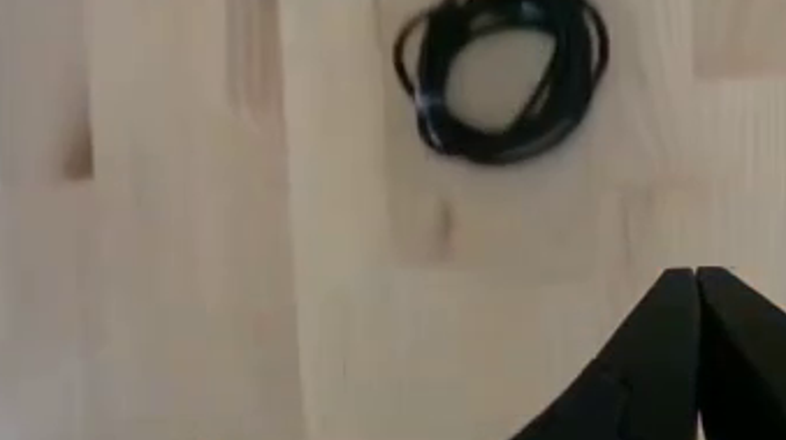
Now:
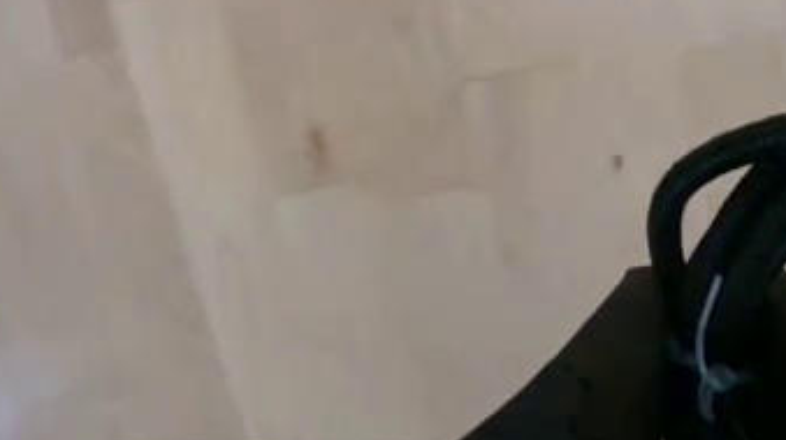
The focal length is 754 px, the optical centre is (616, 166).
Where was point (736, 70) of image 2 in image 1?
out of view
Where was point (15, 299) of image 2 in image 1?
[119, 324]
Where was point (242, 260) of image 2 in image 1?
[348, 322]
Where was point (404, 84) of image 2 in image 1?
[540, 180]
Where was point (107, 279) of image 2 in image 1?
[213, 318]
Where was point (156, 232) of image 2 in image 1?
[272, 281]
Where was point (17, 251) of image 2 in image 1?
[134, 277]
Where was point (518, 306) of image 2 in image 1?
hidden
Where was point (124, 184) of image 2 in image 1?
[253, 230]
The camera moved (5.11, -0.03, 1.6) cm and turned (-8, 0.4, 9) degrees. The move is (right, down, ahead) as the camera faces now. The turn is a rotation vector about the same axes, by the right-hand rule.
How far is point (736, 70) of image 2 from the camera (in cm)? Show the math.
In image 1: out of view, so can't triangulate
Depth ~ 31.4 cm
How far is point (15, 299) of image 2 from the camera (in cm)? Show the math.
In image 1: (119, 324)
Lens distortion: too large to triangulate
Depth ~ 34.4 cm
